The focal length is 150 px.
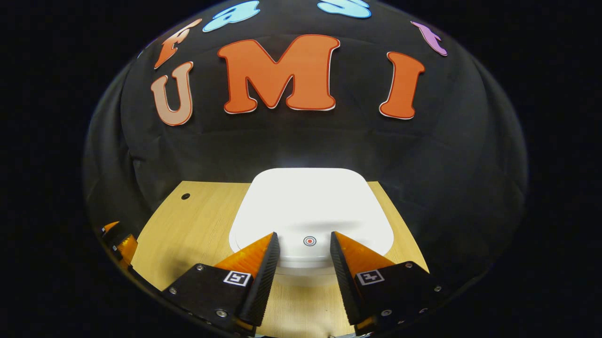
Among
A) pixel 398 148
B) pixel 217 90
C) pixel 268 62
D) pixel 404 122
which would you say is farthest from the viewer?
pixel 398 148

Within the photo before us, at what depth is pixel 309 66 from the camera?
0.994 ft

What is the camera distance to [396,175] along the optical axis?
0.593m

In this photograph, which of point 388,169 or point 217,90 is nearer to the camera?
point 217,90

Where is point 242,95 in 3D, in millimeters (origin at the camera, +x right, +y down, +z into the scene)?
(-174, -261, 363)

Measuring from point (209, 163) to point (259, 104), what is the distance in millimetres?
376

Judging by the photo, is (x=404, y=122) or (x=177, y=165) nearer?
(x=404, y=122)

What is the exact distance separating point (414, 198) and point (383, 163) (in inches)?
11.70

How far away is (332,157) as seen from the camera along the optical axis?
1.744 feet

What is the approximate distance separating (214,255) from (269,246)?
0.364m

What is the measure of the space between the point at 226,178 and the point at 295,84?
1.726ft

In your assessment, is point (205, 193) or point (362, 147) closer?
point (362, 147)

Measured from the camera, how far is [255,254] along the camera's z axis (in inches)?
4.04

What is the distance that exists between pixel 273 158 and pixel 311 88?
1.013 feet

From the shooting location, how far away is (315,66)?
0.988 feet

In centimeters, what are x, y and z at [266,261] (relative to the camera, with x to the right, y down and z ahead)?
(-2.7, 7.6, 9.3)

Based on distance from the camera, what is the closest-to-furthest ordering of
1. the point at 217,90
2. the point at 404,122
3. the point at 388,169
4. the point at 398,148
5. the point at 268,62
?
the point at 268,62 < the point at 217,90 < the point at 404,122 < the point at 398,148 < the point at 388,169

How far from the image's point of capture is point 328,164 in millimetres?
556

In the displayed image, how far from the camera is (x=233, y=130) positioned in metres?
0.456

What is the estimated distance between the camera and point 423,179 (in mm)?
532

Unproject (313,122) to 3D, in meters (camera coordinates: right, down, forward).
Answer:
(0.035, -0.175, 0.437)

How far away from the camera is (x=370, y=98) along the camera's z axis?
369 millimetres

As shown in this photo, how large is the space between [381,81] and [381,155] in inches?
12.52
